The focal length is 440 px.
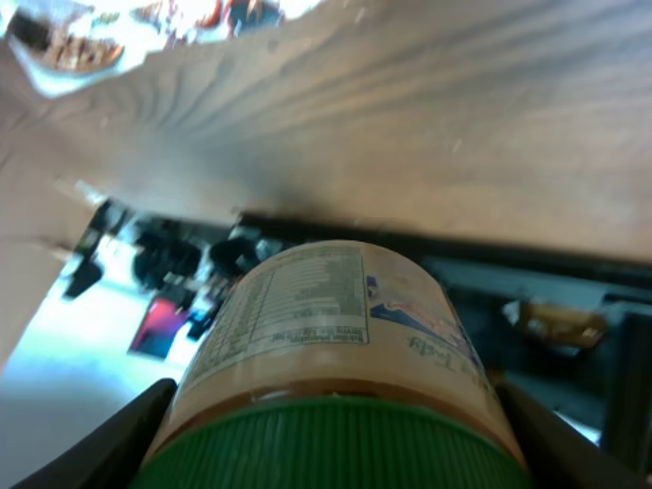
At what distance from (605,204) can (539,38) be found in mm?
108

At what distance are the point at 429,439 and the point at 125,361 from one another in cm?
361.7

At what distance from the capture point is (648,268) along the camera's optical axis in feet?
0.80

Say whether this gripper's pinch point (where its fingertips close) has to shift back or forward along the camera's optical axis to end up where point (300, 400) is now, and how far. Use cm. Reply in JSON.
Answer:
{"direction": "back", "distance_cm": 2.9}

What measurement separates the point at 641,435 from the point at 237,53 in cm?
31.0

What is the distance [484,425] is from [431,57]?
0.439 feet

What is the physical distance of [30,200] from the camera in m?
0.74

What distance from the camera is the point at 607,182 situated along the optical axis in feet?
0.61

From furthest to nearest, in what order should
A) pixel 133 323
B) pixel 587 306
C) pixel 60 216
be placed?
1. pixel 133 323
2. pixel 60 216
3. pixel 587 306

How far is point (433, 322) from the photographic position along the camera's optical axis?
8.7 centimetres

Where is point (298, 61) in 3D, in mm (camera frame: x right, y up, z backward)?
(-12, 81, -195)

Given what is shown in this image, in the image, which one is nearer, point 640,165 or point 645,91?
point 645,91

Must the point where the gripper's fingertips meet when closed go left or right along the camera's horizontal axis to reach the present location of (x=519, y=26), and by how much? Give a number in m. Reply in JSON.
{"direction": "right", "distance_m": 0.054}

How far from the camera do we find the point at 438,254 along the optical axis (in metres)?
0.34

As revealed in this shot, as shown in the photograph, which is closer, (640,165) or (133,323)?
(640,165)

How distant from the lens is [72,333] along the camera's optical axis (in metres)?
3.40

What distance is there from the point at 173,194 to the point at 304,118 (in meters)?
0.37

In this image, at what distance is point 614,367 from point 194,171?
0.38 meters

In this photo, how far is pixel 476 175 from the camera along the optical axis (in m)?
0.23

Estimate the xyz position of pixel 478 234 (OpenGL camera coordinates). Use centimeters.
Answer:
(10.5, 0.7, -29.8)

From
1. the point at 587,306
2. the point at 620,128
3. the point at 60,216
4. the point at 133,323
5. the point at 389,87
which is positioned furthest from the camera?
the point at 133,323

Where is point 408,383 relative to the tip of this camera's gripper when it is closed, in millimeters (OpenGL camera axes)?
(8, 12, 26)

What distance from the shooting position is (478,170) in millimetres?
221

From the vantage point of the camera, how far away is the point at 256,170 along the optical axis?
355 mm

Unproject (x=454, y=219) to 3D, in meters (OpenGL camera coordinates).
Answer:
(0.087, 0.017, -0.292)

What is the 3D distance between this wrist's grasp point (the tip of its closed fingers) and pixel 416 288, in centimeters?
2.9
